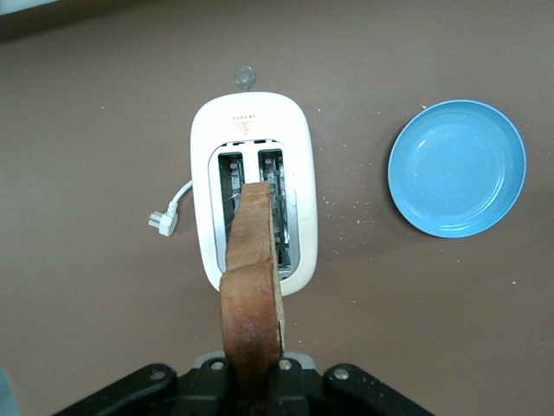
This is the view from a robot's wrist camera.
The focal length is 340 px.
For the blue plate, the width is 19.5 centimetres.
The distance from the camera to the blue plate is 49.6 centimetres.
